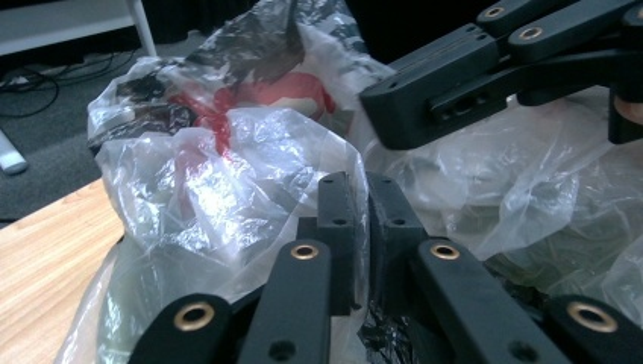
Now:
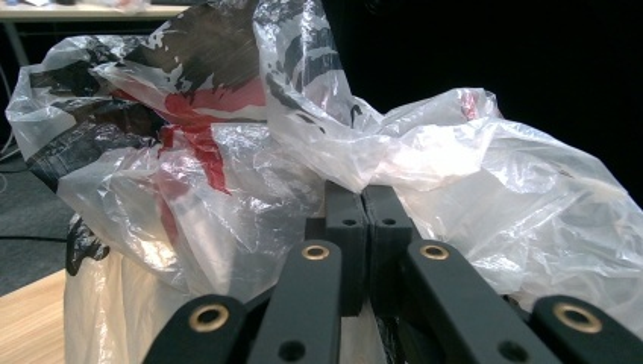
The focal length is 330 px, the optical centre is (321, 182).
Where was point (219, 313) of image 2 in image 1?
on the gripper
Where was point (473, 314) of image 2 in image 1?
on the gripper
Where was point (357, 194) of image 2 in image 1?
moved
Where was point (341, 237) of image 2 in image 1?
on the gripper
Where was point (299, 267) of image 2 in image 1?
on the gripper
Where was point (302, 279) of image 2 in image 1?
on the gripper
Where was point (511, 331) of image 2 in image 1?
on the gripper
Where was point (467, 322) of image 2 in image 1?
on the gripper
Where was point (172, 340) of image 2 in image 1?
on the gripper
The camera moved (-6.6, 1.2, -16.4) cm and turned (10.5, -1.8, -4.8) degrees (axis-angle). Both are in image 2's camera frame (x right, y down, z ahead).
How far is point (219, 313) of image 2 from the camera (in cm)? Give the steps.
Match in image 1: it moves with the camera, so can't triangulate
Depth by eye ≈ 6.0 cm
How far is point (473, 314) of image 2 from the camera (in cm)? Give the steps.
Match in image 1: it moves with the camera, so can't triangulate
Depth by eye ≈ 5.4 cm
